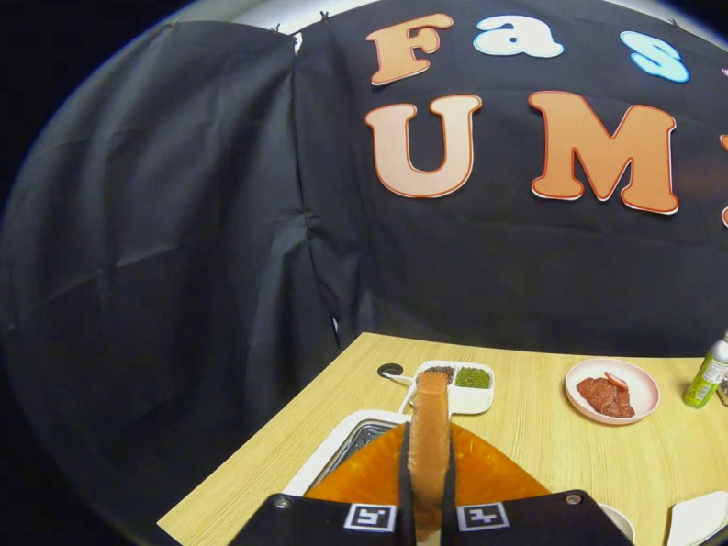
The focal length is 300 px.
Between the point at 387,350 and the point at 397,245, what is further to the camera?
the point at 397,245

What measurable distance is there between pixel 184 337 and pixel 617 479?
956 mm

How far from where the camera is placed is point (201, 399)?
0.691 metres

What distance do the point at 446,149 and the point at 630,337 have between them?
0.726 metres

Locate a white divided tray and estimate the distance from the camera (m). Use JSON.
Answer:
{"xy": [466, 391], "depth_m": 0.474}

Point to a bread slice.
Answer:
(431, 436)

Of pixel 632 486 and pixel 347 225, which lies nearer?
pixel 632 486

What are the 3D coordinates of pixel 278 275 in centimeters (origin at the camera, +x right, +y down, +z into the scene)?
(-25.5, 0.5, 87.2)

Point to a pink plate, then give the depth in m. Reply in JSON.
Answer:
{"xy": [612, 391], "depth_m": 0.352}

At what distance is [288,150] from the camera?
0.855 metres

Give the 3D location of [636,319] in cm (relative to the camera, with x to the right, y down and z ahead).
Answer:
(65.4, 11.5, 50.1)

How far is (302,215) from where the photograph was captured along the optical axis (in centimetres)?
92.8

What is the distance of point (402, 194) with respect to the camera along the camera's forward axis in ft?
2.591

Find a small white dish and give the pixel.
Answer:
(698, 520)

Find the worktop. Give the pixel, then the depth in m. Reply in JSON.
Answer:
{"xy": [567, 446], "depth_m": 0.304}

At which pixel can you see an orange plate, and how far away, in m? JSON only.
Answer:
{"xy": [370, 479], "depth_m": 0.082}

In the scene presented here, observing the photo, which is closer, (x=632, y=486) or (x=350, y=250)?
(x=632, y=486)

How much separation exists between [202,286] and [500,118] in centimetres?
86.7

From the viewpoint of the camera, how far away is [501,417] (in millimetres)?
409

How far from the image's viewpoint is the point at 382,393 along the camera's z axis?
0.528 metres

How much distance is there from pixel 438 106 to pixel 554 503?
0.829m

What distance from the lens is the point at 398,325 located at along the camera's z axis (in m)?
0.970

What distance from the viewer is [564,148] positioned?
0.502 m
